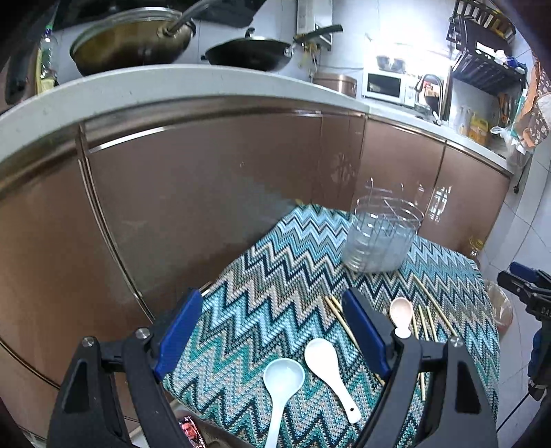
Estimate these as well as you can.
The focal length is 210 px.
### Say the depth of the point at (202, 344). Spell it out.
Twenty-six centimetres.

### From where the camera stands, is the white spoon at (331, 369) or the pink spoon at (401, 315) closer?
The white spoon.

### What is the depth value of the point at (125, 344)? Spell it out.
Six centimetres.

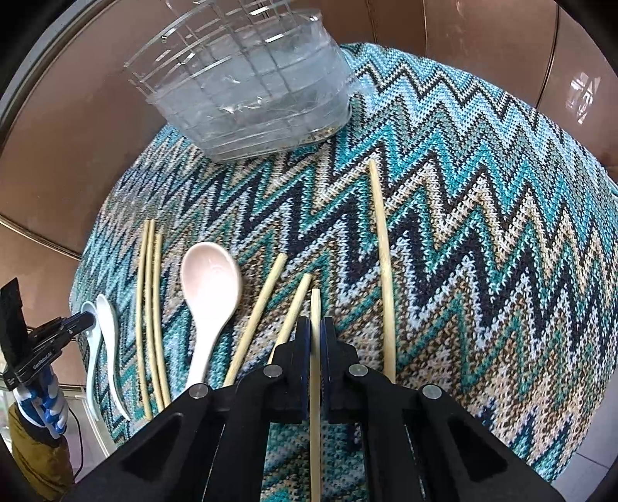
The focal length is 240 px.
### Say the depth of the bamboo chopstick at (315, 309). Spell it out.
Thirteen centimetres.

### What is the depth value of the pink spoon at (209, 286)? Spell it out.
Fourteen centimetres.

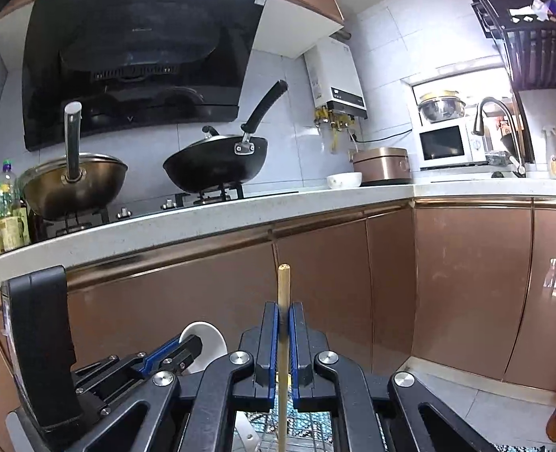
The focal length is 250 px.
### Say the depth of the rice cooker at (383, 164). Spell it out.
One hundred fourteen centimetres.

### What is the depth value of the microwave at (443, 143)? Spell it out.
One hundred five centimetres.

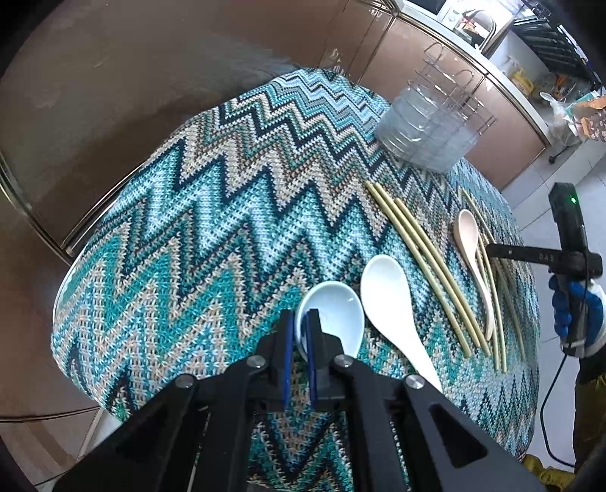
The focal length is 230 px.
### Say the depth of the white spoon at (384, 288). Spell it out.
Fifteen centimetres.

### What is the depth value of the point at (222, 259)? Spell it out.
Thirteen centimetres.

